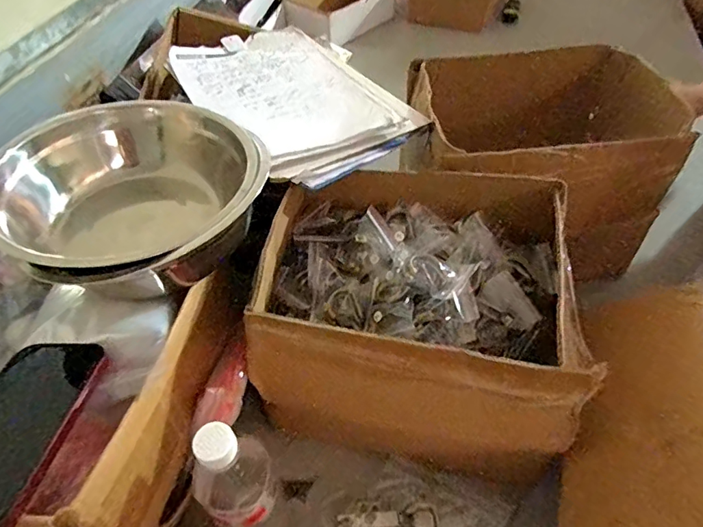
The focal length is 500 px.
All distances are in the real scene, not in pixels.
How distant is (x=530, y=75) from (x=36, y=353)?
0.745m

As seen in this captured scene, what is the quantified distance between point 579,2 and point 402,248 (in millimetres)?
1227

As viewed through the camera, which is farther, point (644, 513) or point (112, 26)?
point (112, 26)

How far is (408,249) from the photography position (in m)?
0.531

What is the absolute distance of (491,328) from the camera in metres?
0.497

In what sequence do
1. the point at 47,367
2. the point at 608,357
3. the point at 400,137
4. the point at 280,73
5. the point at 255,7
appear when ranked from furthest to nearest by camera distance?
1. the point at 255,7
2. the point at 280,73
3. the point at 400,137
4. the point at 608,357
5. the point at 47,367

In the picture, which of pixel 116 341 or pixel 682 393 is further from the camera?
pixel 682 393

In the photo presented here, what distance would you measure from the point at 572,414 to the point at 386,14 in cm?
114.7

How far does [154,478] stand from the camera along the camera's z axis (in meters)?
0.402

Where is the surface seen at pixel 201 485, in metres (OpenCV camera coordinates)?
(-0.129, 0.191, 0.420)

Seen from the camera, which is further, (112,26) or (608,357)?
(112,26)

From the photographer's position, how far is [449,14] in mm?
1274

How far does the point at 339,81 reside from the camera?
0.668 m

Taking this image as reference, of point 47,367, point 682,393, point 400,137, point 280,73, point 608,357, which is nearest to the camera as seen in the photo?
point 47,367

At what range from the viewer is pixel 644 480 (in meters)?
0.425

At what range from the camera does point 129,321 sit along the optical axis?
425 millimetres

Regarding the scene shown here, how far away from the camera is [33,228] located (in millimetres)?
454

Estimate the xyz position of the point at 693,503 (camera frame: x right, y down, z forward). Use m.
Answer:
(0.260, 0.183, 0.390)

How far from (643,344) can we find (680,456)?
132mm

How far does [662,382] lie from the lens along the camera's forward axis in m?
0.478

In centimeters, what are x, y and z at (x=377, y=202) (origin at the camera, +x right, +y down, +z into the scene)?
(3.0, -7.1, 58.0)

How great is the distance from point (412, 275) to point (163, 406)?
0.261 metres

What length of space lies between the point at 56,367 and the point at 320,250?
279mm
